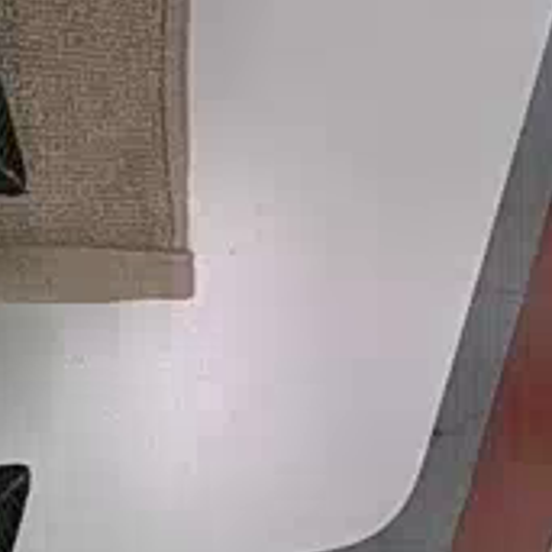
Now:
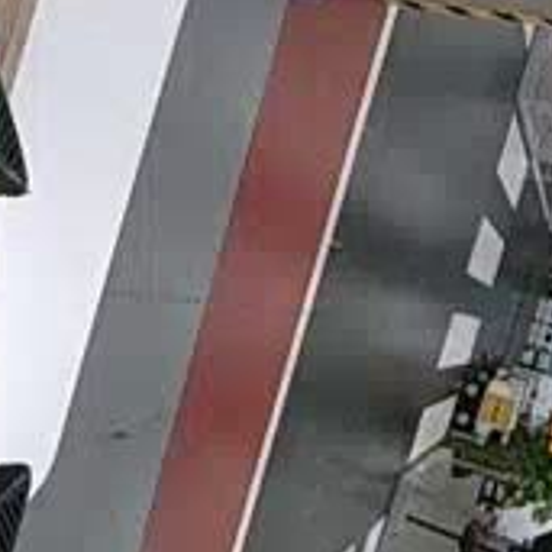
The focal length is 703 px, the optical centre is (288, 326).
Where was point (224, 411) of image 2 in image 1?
[540, 414]
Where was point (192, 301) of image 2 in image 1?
[507, 295]
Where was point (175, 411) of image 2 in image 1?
[488, 412]
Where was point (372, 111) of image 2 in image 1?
out of view
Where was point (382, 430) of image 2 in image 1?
out of view
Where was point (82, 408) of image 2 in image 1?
hidden
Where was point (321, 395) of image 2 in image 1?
out of view
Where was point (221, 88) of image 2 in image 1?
[542, 60]
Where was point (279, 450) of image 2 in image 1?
out of view
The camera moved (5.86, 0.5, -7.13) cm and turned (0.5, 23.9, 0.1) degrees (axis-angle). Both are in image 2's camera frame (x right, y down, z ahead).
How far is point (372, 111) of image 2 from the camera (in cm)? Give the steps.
In image 1: out of view, so can't triangulate
Estimated depth ≈ 310.5 cm
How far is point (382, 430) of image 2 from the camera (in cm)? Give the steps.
In image 1: out of view, so can't triangulate
Estimated depth ≈ 524.7 cm
